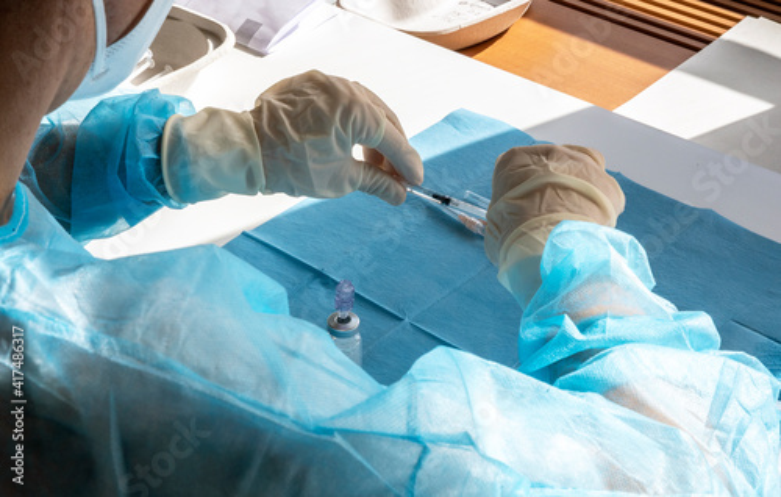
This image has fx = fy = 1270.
Input: Tell me the width of the vaccine vial at (345, 322) in the real world.
(1) 4.8 centimetres
(2) 2.4 centimetres
Output: (2)
Input: Length of the straight line joining the white latex glove at (292, 146) and the vaccine vial at (345, 322)?
(1) 14.0 centimetres
(2) 4.7 centimetres
(3) 6.8 centimetres
(4) 9.7 centimetres
Output: (1)
Input: I'd like to know the width of the white latex glove at (292, 146).
(1) 15.1 centimetres
(2) 8.2 centimetres
Output: (2)
